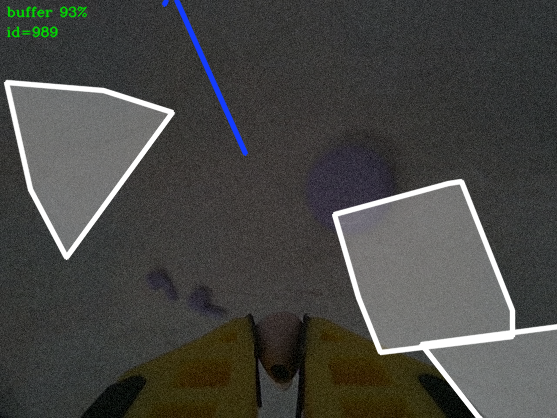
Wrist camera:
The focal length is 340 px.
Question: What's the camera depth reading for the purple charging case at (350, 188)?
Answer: 0.182 metres.

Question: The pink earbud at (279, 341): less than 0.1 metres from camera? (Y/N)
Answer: Y.

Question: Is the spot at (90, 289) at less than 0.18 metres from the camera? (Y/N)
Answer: N.

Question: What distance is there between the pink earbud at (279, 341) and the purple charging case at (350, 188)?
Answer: 0.116 metres.

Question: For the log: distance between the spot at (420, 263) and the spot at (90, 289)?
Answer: 0.310 metres.

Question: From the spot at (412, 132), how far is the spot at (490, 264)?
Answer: 0.078 metres.

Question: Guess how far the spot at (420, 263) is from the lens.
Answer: 0.185 metres.

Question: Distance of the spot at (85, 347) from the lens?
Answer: 0.345 metres.

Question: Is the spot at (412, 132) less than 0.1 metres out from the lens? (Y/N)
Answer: N.

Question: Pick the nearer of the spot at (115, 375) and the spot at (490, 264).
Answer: The spot at (490, 264).

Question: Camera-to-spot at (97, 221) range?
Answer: 0.332 metres.

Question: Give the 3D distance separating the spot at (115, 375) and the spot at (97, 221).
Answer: 0.148 metres.

